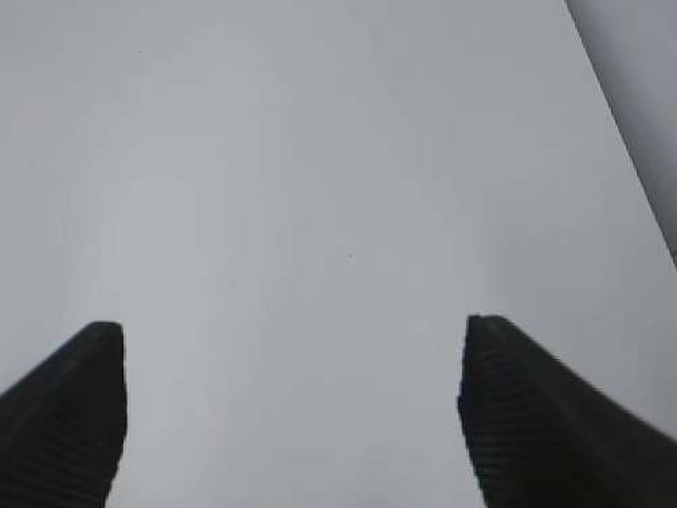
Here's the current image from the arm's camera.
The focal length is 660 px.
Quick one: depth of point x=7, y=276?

Roughly 14.5 inches from the viewpoint.

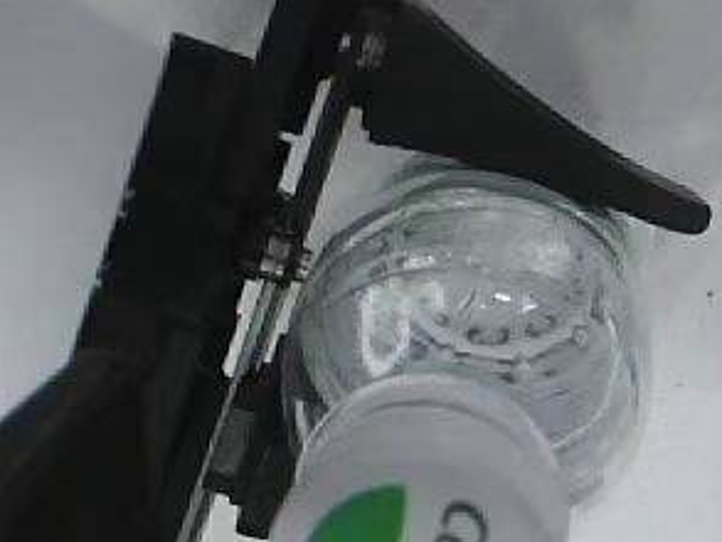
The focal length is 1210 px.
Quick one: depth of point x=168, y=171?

Roughly 7.6 inches from the viewpoint.

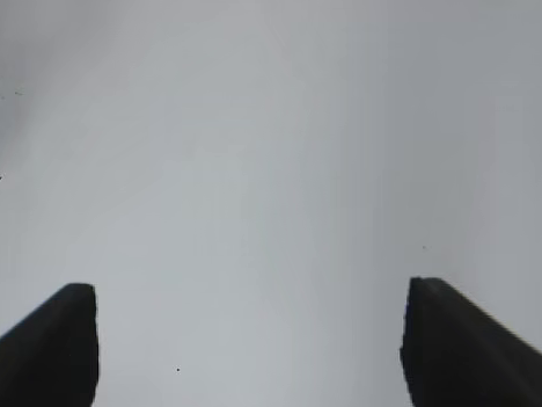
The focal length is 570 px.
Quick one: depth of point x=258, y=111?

Roughly 15.0 inches from the viewpoint.

